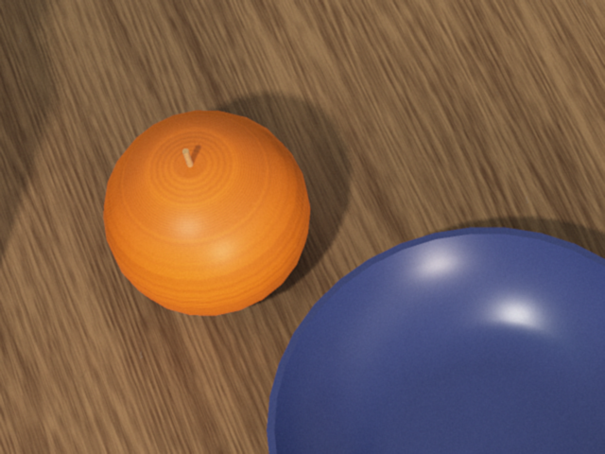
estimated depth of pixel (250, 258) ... 84.5 cm
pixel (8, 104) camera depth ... 96.5 cm
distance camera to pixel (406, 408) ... 86.2 cm
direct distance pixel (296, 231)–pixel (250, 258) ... 2.5 cm
